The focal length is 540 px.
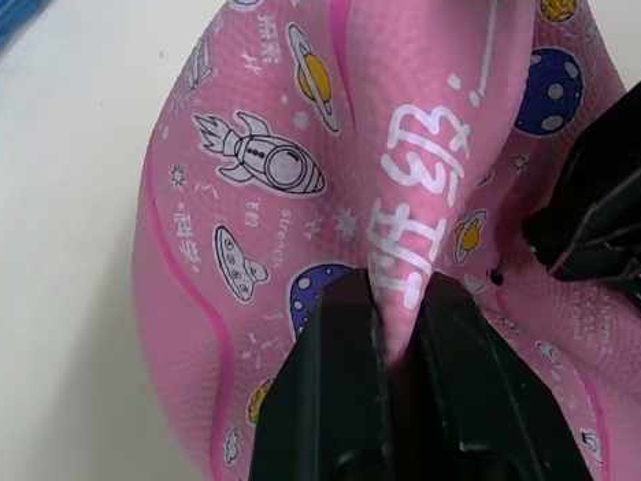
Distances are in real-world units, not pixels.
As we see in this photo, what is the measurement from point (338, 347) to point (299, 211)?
0.055 m

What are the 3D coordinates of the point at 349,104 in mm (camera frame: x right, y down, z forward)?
(5, -24, 95)

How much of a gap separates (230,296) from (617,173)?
0.285ft

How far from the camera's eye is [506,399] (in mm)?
63

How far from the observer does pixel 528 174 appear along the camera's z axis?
13.6 cm

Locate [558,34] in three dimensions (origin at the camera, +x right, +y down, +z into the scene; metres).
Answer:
(0.057, -0.049, 0.125)

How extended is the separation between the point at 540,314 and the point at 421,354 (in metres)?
0.082

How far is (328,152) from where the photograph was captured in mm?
111

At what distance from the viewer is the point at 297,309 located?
117mm

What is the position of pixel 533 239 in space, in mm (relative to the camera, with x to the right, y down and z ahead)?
(53, 0, 133)

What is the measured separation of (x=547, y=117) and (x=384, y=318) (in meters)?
0.084

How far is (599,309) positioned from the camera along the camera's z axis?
135mm

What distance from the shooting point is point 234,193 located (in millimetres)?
121

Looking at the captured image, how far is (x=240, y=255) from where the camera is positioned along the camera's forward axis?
0.124m

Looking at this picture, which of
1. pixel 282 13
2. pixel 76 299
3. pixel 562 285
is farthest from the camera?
pixel 76 299

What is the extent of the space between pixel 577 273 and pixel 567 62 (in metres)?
0.051

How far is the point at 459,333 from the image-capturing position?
0.225ft

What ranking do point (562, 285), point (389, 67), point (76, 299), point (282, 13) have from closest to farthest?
point (389, 67), point (282, 13), point (562, 285), point (76, 299)

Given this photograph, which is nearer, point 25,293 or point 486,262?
point 486,262

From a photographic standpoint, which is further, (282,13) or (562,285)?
(562,285)

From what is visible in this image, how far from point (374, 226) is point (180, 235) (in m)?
0.066

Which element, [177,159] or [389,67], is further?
[177,159]

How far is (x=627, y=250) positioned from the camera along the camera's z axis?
0.379 ft
